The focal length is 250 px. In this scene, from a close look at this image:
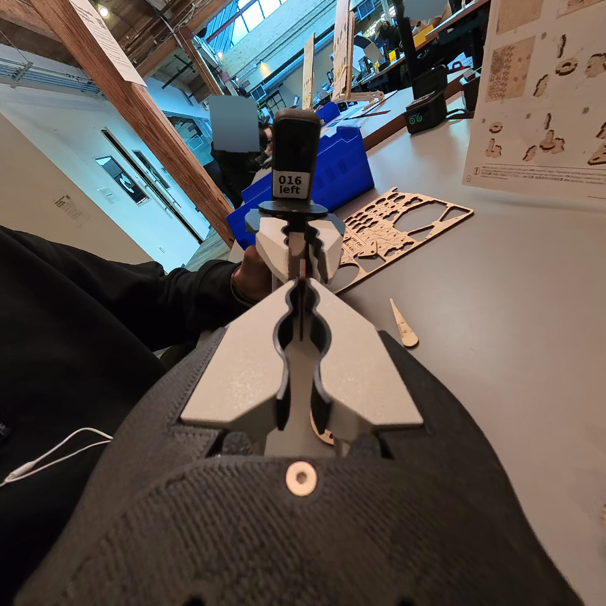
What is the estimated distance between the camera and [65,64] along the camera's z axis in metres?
3.877

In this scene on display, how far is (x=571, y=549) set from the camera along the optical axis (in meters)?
0.097

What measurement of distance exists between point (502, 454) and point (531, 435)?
0.017m

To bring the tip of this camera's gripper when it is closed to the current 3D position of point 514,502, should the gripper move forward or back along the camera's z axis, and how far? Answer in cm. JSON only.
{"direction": "back", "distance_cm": 10.2}

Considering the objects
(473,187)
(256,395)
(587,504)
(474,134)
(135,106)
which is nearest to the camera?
(256,395)

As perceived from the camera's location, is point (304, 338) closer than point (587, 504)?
No

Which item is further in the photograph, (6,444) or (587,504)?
(6,444)

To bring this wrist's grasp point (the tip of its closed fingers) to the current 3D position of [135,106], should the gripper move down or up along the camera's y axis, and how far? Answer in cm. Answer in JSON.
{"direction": "up", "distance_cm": 115.6}

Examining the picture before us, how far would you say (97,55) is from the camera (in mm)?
1380

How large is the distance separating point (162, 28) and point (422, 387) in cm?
689.2

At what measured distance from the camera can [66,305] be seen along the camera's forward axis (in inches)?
11.77

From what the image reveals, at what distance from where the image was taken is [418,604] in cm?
3.7

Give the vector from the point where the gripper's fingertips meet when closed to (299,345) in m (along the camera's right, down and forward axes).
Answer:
(-0.004, 0.059, 0.115)

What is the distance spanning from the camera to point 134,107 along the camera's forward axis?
59.83 inches

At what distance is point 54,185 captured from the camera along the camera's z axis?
3154 millimetres

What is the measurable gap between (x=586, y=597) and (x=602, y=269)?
0.174m

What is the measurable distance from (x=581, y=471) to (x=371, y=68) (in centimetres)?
581.7

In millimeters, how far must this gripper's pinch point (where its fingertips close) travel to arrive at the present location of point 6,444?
267

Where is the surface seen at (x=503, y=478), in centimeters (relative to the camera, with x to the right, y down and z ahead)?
(4.2, 3.7, 5.4)

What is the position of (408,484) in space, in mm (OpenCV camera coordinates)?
(20, 35, 49)

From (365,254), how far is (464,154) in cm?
24.0

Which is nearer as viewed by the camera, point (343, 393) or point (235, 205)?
point (343, 393)

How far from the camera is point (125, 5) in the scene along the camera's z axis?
383.1 centimetres

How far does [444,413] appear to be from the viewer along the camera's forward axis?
2.61 inches

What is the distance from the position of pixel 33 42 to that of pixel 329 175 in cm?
559.7

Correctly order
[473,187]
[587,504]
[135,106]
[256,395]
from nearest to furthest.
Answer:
[256,395] → [587,504] → [473,187] → [135,106]

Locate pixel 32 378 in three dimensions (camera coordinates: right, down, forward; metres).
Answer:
(-0.252, 0.070, 0.237)
